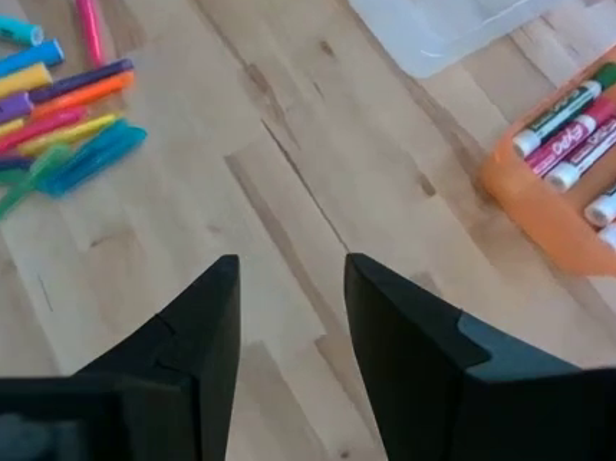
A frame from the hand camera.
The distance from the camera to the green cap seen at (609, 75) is 14.8 in.
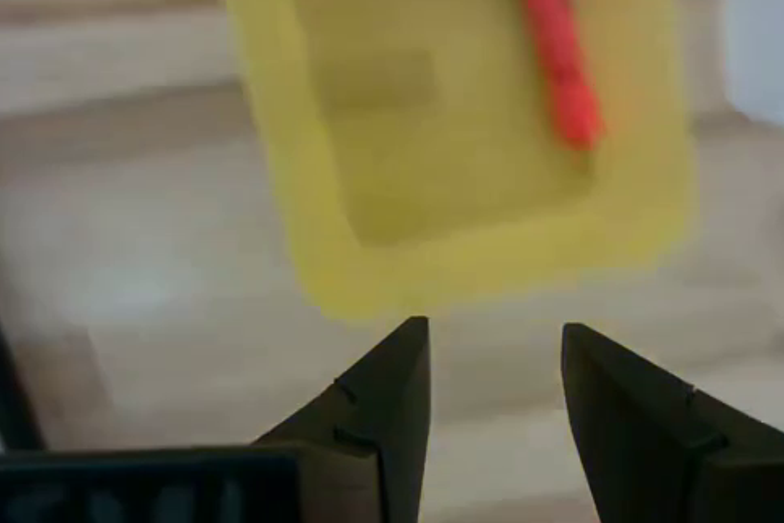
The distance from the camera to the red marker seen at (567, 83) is 8.1 in.
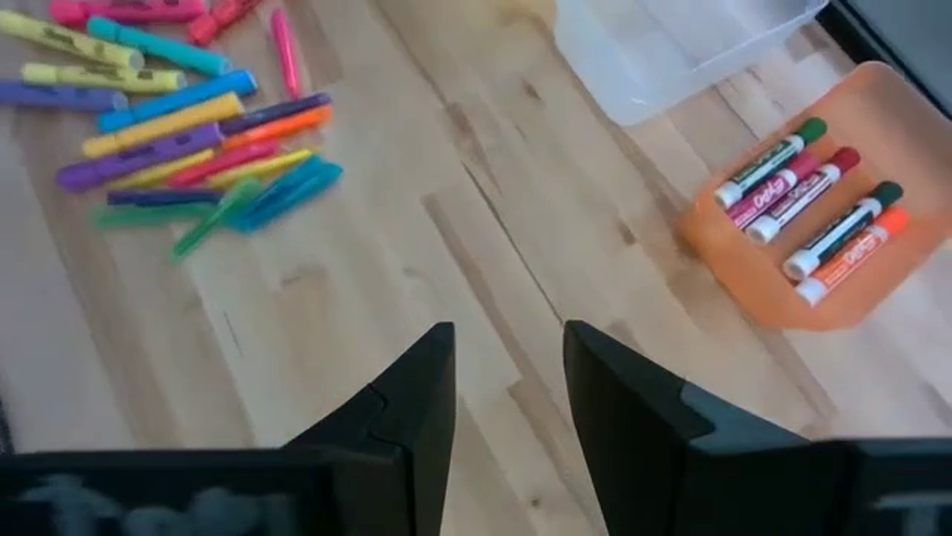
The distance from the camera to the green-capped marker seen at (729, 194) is 14.5 in.
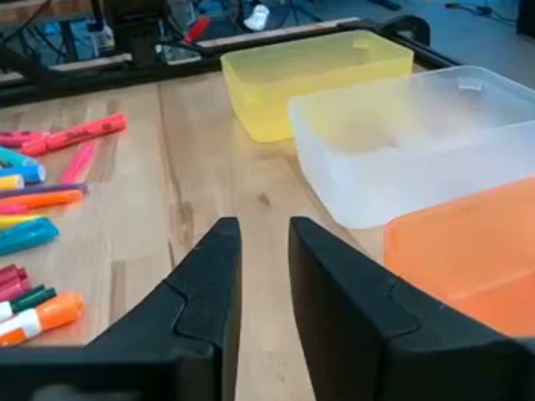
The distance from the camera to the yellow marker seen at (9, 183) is 18.6 in.
